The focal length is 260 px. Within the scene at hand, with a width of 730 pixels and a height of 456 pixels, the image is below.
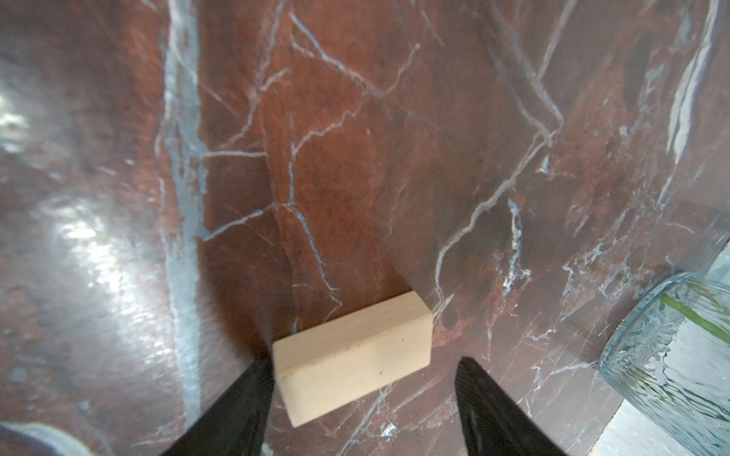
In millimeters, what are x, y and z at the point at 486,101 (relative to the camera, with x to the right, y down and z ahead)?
(41, -39, 86)

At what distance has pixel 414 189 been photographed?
0.293 feet

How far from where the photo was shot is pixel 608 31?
9.2 cm

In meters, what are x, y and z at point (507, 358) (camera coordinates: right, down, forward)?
(0.096, 0.082, 0.171)

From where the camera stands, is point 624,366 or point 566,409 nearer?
point 624,366

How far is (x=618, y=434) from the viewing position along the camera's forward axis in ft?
1.38

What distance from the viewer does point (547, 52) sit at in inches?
3.40

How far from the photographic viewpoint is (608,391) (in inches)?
12.26

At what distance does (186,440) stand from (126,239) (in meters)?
0.05

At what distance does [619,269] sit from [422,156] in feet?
0.63

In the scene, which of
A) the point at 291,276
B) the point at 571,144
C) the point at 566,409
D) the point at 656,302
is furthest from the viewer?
the point at 566,409

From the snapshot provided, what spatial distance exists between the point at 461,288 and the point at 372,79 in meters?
0.09

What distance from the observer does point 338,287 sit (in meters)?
0.09

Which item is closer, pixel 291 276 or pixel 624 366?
pixel 291 276

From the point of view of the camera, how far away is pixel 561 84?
0.309 ft

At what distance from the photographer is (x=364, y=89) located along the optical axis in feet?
0.23

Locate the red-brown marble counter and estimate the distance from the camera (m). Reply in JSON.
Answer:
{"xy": [355, 158], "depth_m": 0.077}

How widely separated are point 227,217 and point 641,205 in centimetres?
22.1

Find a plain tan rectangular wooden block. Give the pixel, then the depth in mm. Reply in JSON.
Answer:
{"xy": [351, 368], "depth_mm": 91}
